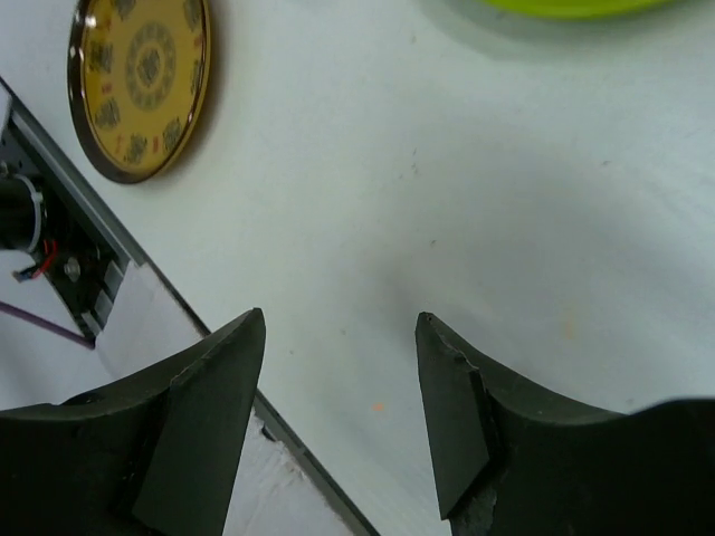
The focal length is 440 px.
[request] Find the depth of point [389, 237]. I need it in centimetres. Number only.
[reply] 20.0
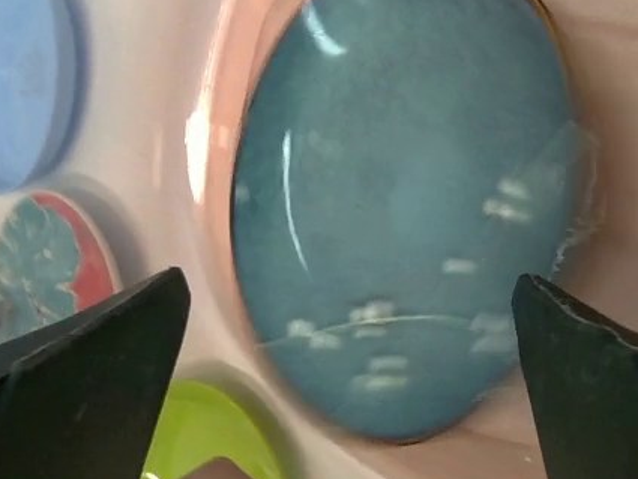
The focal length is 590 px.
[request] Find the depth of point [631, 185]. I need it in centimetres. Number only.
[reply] 21.5
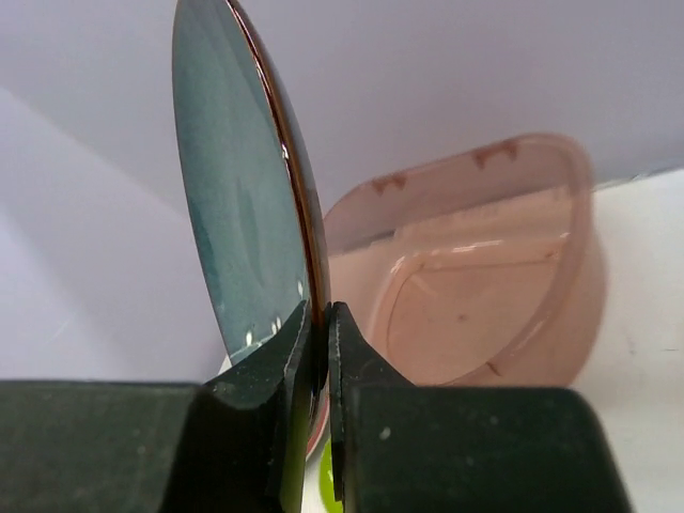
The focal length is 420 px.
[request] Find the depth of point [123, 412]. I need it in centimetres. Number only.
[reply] 3.3
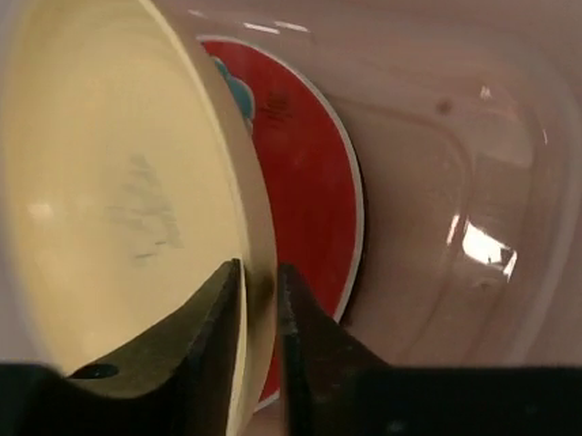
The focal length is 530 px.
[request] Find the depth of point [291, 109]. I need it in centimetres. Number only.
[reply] 26.9
